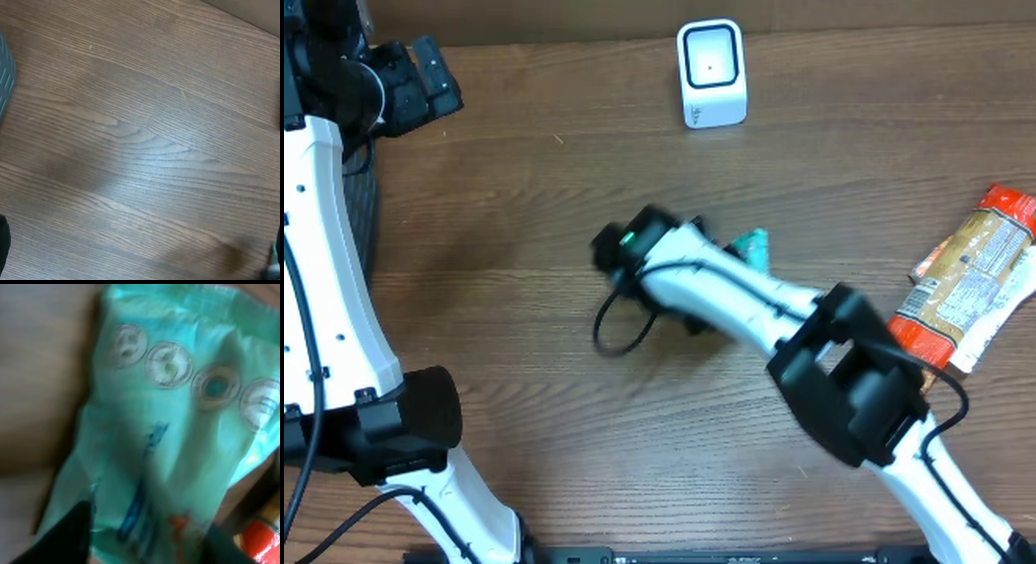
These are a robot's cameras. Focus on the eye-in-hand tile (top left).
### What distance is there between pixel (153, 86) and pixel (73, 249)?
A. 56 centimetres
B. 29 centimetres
B

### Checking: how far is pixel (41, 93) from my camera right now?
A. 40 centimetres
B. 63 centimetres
A

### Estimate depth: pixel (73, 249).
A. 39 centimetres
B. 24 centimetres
A

